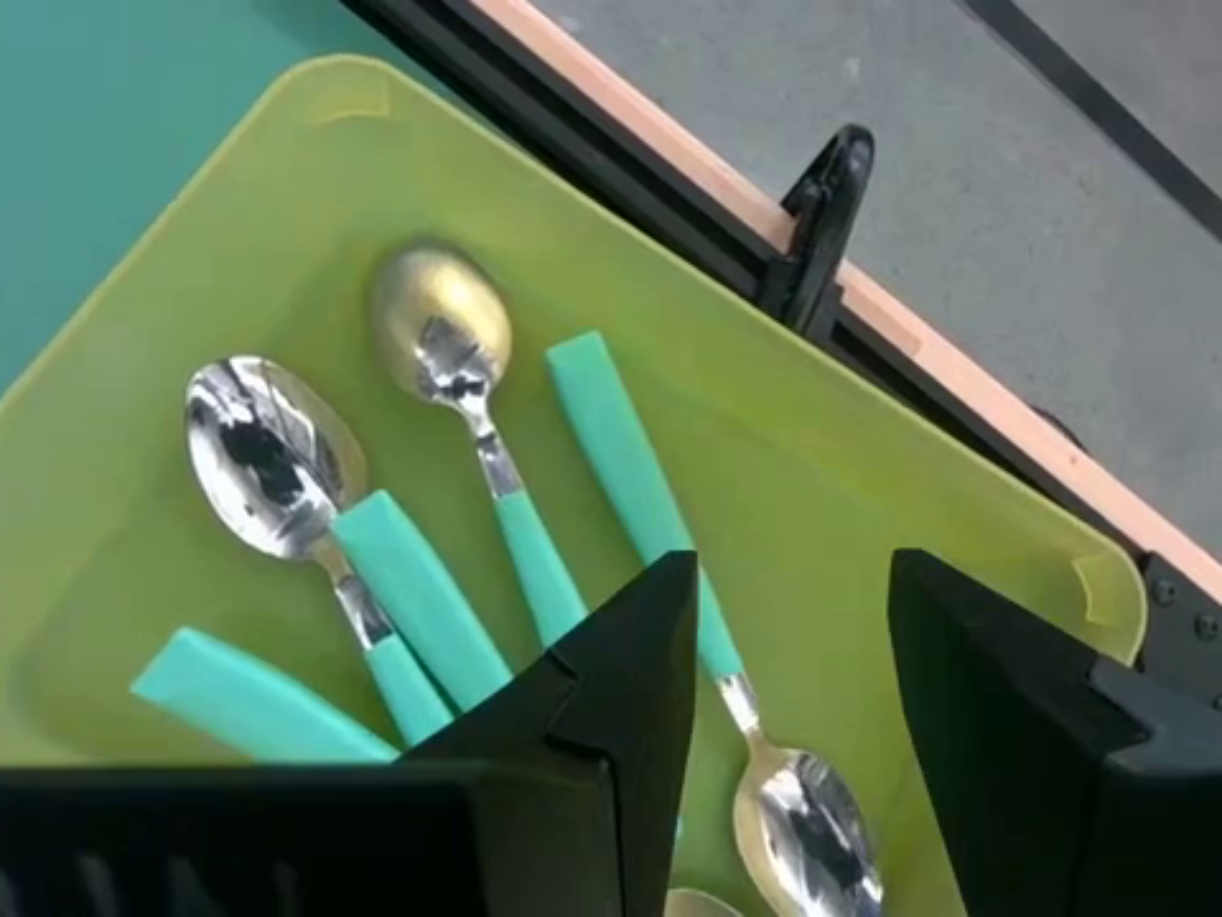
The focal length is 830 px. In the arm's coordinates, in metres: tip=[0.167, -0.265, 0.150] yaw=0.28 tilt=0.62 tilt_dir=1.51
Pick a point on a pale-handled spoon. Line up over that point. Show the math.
Pale-handled spoon: at (798, 818)
Where the gripper would land: (658, 628)
Gap right in the image: about 0.040 m
Gap up in the image: about -0.053 m
Image right, in the arm's axes = (cos(yaw), sin(yaw)) = (cos(0.28), sin(0.28)) = (0.961, 0.276)
Image up, in the arm's axes = (-sin(yaw), cos(yaw)) = (-0.276, 0.961)
Move = gap right * image right + gap up * image up = 0.040 * (0.961, 0.276) + (-0.053) * (-0.276, 0.961) = (0.053, -0.040) m
Goal = tip + move = (0.167, -0.265) + (0.053, -0.040) = (0.220, -0.305) m
Length of the move = sqrt(0.053^2 + (-0.040)^2) = 0.066 m
Already lined up (within 0.02 m)? 0.066 >= 0.02, so no
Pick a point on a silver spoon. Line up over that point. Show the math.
Silver spoon: at (276, 457)
Where the gripper would land: (658, 628)
Gap right in the image: about -0.101 m
Gap up in the image: about 0.040 m
Image right, in the arm's axes = (cos(yaw), sin(yaw)) = (cos(0.28), sin(0.28)) = (0.961, 0.276)
Image up, in the arm's axes = (-sin(yaw), cos(yaw)) = (-0.276, 0.961)
Move = gap right * image right + gap up * image up = -0.101 * (0.961, 0.276) + 0.040 * (-0.276, 0.961) = (-0.108, 0.011) m
Goal = tip + move = (0.167, -0.265) + (-0.108, 0.011) = (0.059, -0.254) m
Length of the move = sqrt((-0.108)^2 + 0.011^2) = 0.109 m
Already lined up (within 0.02 m)? 0.109 >= 0.02, so no
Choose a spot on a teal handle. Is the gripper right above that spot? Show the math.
Teal handle: at (210, 683)
Where the gripper would land: (658, 628)
Gap right in the image: about -0.111 m
Gap up in the image: about -0.015 m
Image right, in the arm's axes = (cos(yaw), sin(yaw)) = (cos(0.28), sin(0.28)) = (0.961, 0.276)
Image up, in the arm's axes = (-sin(yaw), cos(yaw)) = (-0.276, 0.961)
Move = gap right * image right + gap up * image up = -0.111 * (0.961, 0.276) + (-0.015) * (-0.276, 0.961) = (-0.103, -0.045) m
Goal = tip + move = (0.167, -0.265) + (-0.103, -0.045) = (0.064, -0.310) m
Length of the move = sqrt((-0.103)^2 + (-0.045)^2) = 0.112 m
Lined up (within 0.02 m)? 0.112 >= 0.02, so no
